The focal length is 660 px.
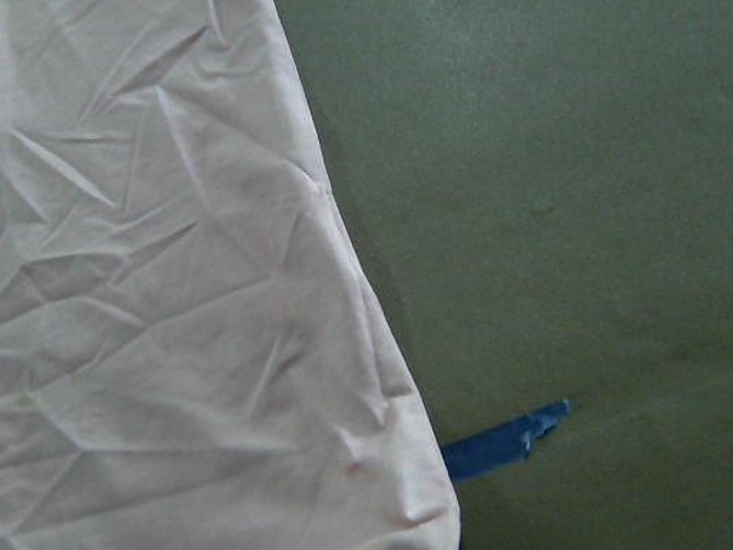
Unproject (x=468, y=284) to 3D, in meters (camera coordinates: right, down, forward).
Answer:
(0.030, 0.003, 0.196)

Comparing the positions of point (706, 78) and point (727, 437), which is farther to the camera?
point (706, 78)

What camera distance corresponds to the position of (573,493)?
17.5 cm

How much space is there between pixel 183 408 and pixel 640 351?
13.3cm

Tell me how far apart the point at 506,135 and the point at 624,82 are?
0.132 feet

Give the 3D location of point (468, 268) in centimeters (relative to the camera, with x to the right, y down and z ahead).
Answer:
(3.1, -0.2, 19.7)

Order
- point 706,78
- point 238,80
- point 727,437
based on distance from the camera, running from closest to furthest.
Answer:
1. point 727,437
2. point 706,78
3. point 238,80

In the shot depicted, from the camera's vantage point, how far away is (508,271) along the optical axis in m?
0.195

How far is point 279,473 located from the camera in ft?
0.623

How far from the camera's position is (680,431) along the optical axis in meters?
0.174

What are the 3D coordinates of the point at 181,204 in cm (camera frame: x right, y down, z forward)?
(-6.1, -2.4, 22.0)

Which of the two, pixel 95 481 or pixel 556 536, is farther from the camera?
pixel 95 481

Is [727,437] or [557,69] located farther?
[557,69]

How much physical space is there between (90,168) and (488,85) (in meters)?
0.139

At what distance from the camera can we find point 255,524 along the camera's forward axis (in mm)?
188

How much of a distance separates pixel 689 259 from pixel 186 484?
0.518ft

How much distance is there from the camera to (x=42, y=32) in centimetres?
25.2

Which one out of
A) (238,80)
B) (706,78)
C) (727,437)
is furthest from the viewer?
(238,80)

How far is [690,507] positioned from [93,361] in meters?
0.177

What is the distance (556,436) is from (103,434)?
13.4 centimetres

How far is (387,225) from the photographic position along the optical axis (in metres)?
0.206

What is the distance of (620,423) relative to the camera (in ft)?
0.582

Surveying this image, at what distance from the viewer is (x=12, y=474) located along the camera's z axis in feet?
0.677
